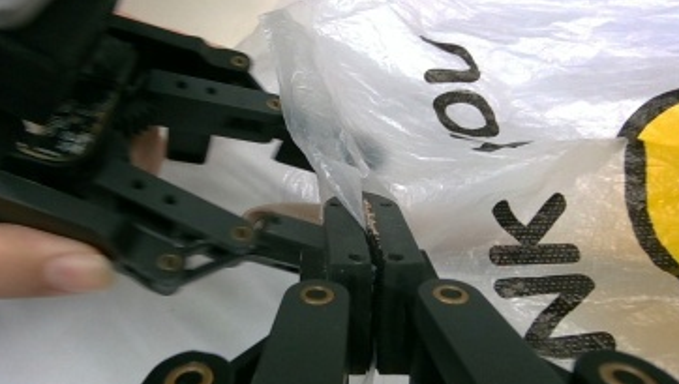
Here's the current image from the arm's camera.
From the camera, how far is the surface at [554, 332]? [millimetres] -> 158 millimetres.
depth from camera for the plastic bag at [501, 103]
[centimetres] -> 21 centimetres.
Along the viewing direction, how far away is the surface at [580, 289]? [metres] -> 0.16 metres.
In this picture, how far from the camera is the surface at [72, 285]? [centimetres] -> 8 centimetres.
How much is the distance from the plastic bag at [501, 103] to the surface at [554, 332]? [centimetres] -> 11 centimetres.
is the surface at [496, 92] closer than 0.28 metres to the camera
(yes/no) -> Yes.
